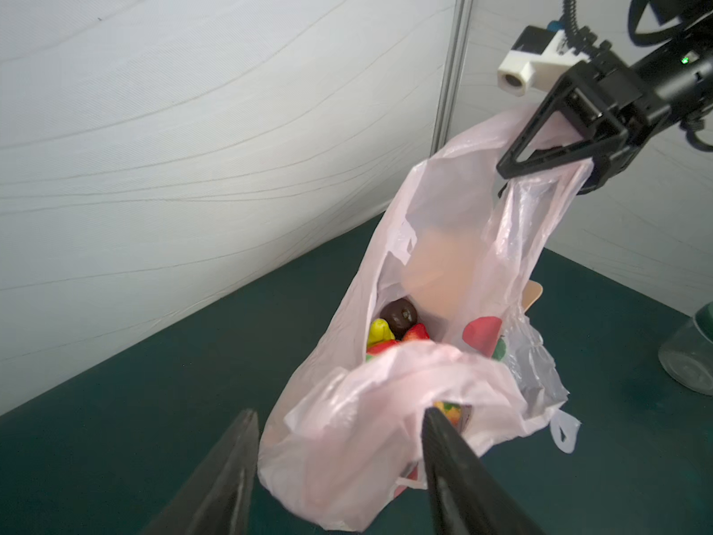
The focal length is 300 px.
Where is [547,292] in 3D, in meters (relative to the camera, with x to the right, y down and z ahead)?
(0.375, 0.046, 0.617)

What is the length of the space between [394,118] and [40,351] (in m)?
0.739

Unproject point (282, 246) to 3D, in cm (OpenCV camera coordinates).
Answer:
(-15.9, -4.3, 62.8)

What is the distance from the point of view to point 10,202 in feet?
1.005

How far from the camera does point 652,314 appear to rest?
1.911 ft

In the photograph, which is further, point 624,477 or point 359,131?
point 359,131

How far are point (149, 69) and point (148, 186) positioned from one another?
0.135 meters

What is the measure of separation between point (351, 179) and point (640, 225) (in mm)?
575

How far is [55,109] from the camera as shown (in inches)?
12.03

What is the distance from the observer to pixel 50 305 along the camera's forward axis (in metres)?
0.375

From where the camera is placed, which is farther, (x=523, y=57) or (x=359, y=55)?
(x=359, y=55)

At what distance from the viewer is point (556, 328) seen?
55.6 cm

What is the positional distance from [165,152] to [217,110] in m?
0.092

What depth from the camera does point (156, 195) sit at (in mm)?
410

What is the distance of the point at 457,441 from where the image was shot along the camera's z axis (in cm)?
8.4

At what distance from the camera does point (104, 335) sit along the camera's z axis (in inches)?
17.54

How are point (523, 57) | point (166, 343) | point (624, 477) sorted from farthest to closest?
point (166, 343) → point (624, 477) → point (523, 57)
